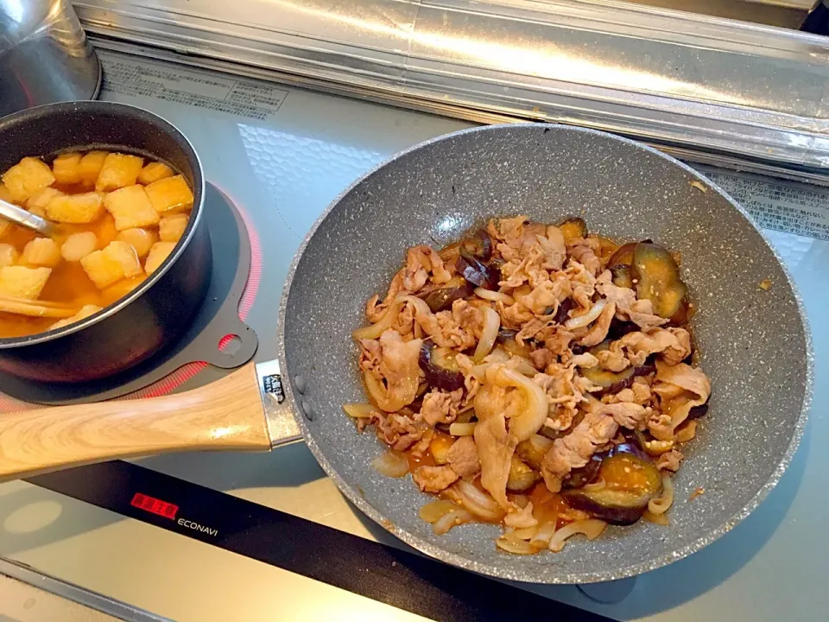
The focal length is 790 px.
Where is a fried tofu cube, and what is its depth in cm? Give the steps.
Pixel: (111, 264)
Endpoints: (84, 270), (137, 257)
Apparent size = √((137 - 84)² + (270 - 257)²) = 55 px
Real size ≈ 3.1 cm
Depth = focal length × real size / apparent size = 790 × 3.1 / 55 = 44.5 cm
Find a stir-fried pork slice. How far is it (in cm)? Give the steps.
Pixel: (646, 348)
Endpoints: (598, 358), (690, 339)
Apparent size = √((690 - 598)² + (358 - 339)²) = 94 px
Real size ≈ 5.1 cm
Depth = focal length × real size / apparent size = 790 × 5.1 / 94 = 42.9 cm
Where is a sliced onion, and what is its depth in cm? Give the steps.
Pixel: (530, 404)
Endpoints: (515, 371), (533, 434)
Apparent size = √((533 - 515)² + (434 - 371)²) = 66 px
Real size ≈ 3.2 cm
Depth = focal length × real size / apparent size = 790 × 3.2 / 66 = 38.3 cm
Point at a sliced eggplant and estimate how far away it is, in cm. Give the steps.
Pixel: (619, 487)
Endpoints: (578, 509), (655, 466)
Apparent size = √((655 - 578)² + (509 - 466)²) = 88 px
Real size ≈ 4.3 cm
Depth = focal length × real size / apparent size = 790 × 4.3 / 88 = 38.6 cm
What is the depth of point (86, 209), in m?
0.47
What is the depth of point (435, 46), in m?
0.54
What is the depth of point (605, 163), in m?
0.48
